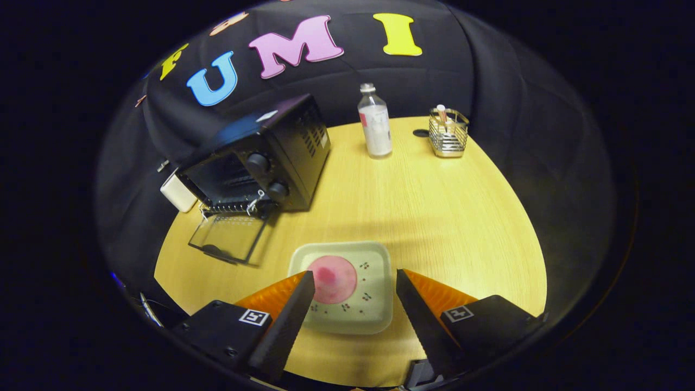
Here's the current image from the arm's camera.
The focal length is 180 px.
[request] Determine the distance from the black toaster oven at [260, 157] to the spot at [388, 253]. In centimetres, please. Roughly is fine. Write numbers in words.
[reply] twenty-four centimetres
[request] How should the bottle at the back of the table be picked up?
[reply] Grip it around the middle of its body and keep it upright as you lift.
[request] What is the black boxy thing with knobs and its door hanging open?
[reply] A toaster oven.
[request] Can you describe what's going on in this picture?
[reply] A two-fingered gripper with orange and black jaws is over a light wooden table, close to a pale dish with something pink in it. Farther back are an open black toaster oven, a bottle with a white label or contents, and a small metal basket. Behind the table is a dark padded-looking backdrop with colorful letters on it.
[request] Is the separation between the black toaster oven at [260, 157] and the camera under 50 centimetres? True or false?
[reply] true
[request] Tell me the distance from the viewpoint to the spot at [250, 147]. In centimetres, please. Roughly is fine. Write numbers in words.
[reply] twenty-one centimetres
